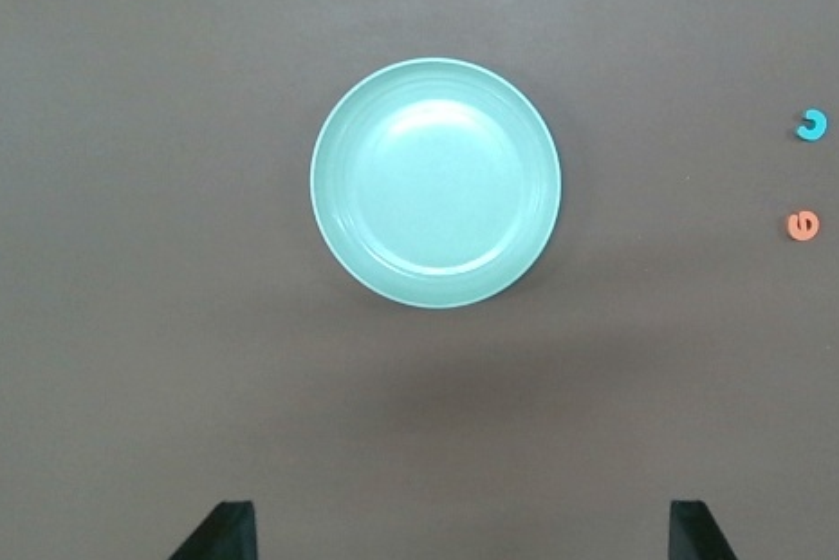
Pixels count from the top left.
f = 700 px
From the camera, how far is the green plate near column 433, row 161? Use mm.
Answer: 569
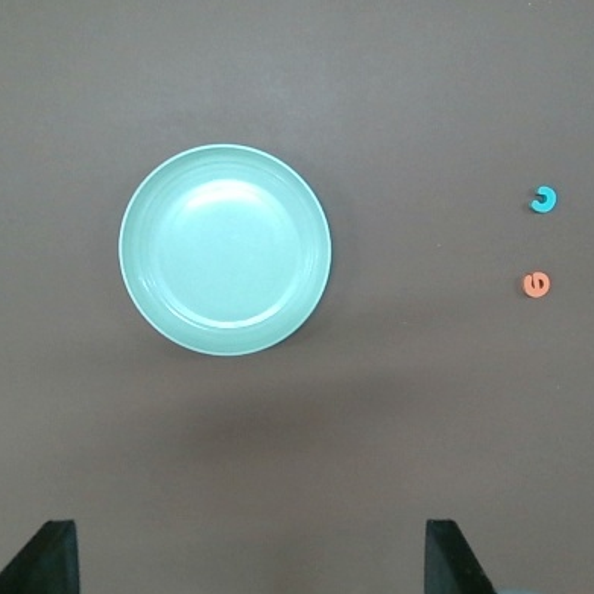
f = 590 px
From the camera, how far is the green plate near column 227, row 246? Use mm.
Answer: 568
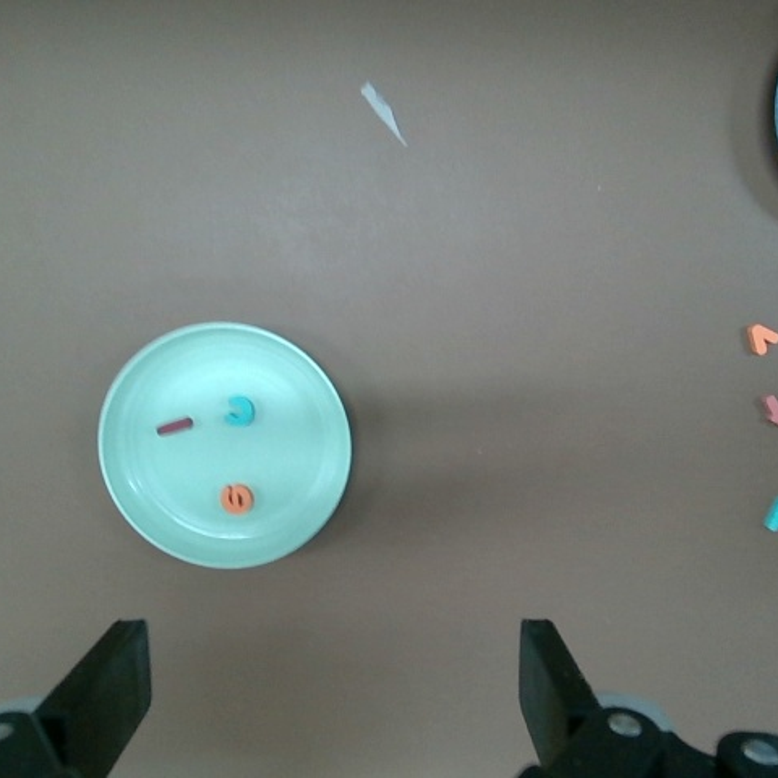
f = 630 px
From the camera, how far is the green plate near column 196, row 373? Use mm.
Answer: 505
